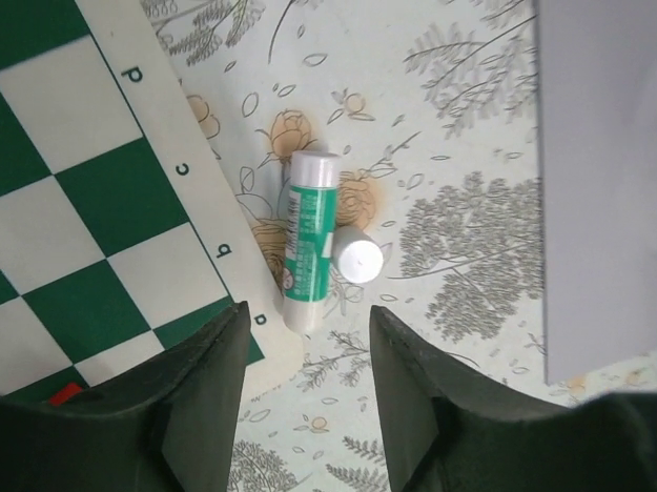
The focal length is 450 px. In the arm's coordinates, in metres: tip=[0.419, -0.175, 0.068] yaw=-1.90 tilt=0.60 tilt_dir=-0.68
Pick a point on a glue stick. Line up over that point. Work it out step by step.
Glue stick: at (312, 167)
Where the gripper would land: (284, 271)
Offset right in the image ≈ 0.011 m
Offset up in the image ≈ 0.043 m
Image right, in the arm's axes = (cos(yaw), sin(yaw)) = (cos(-1.90), sin(-1.90)) = (-0.323, -0.946)
Image up, in the arm's axes = (-sin(yaw), cos(yaw)) = (0.946, -0.323)
Move = offset right · image right + offset up · image up = 0.011 · (-0.323, -0.946) + 0.043 · (0.946, -0.323) = (0.037, -0.024) m
Target = tip + move = (0.419, -0.175) + (0.037, -0.024) = (0.456, -0.199) m
Distance to move = √(0.037² + (-0.024)²) = 0.044 m
Lined up to begin with (within 0.02 m)? 0.044 ≥ 0.02, so no
